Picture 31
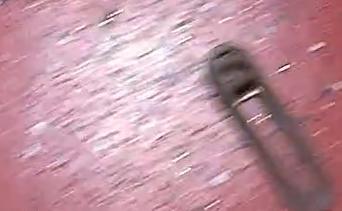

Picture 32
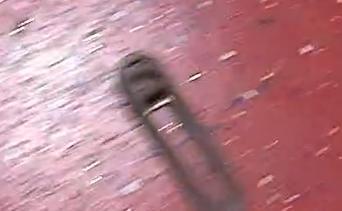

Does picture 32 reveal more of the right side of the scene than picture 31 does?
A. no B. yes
B. yes
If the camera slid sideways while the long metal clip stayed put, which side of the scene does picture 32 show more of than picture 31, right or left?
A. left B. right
B. right
